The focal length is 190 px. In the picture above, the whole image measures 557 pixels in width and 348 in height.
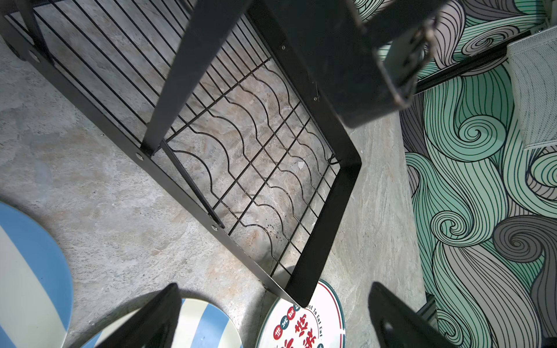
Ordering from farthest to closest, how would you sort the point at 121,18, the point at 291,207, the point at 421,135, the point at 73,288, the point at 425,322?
the point at 421,135 > the point at 291,207 > the point at 121,18 > the point at 73,288 > the point at 425,322

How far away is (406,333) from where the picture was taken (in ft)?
0.227

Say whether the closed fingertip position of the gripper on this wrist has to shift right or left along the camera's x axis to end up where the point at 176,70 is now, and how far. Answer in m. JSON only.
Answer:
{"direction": "left", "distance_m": 0.040}

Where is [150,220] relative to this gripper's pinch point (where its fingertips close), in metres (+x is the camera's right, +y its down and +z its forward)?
(-0.142, -0.005, 0.126)

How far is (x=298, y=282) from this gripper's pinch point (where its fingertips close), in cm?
21.4

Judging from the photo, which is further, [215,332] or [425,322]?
[215,332]

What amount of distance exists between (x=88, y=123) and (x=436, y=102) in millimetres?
954

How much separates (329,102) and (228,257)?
0.257 meters

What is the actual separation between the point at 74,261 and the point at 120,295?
0.052 metres

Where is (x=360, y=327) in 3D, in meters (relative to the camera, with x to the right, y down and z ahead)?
(0.187, 0.306, 0.424)

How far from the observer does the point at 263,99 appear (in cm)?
32.2

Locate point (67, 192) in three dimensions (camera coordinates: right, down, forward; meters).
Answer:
(-0.197, 0.013, 0.185)

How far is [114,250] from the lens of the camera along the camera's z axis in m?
0.199

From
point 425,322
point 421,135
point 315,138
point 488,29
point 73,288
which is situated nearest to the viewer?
point 425,322

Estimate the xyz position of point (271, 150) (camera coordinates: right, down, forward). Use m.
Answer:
(-0.005, -0.040, 0.320)

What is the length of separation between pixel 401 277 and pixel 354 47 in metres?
0.696

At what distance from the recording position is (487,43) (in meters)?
0.582

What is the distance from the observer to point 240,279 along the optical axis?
276 millimetres

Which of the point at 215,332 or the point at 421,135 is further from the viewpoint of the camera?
the point at 421,135

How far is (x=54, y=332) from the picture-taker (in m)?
0.168

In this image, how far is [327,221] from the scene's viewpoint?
0.333 metres

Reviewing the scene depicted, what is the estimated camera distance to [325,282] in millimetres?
346

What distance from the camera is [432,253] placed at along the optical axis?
70.6 cm

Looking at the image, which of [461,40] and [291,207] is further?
[461,40]

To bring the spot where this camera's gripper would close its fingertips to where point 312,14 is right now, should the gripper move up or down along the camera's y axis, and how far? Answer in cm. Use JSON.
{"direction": "up", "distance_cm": 8.7}

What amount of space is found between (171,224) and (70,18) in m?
0.222

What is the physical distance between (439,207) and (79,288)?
925mm
